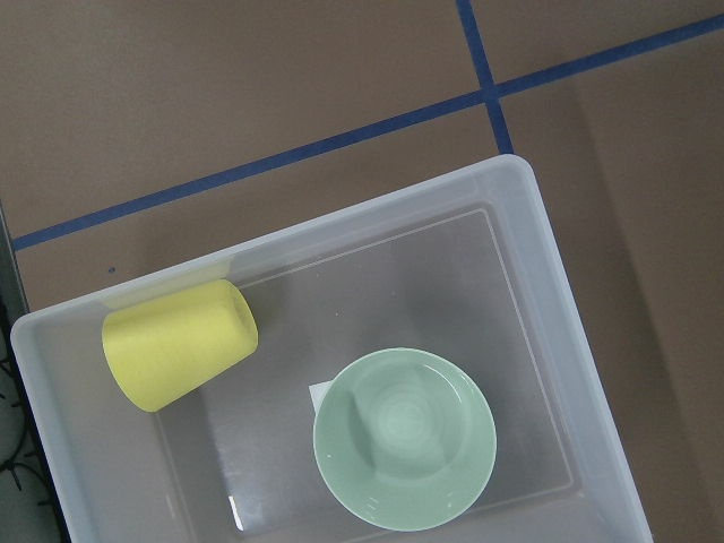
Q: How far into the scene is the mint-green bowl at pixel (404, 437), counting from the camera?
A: Around 38.7 cm.
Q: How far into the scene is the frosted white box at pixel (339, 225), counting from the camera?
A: Around 32.1 cm.
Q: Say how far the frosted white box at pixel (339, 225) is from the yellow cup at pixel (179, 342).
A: Around 13.0 cm.
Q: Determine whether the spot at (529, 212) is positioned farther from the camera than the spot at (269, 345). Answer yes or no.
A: No.
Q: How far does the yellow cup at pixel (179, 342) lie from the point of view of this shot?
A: Around 34.1 cm.
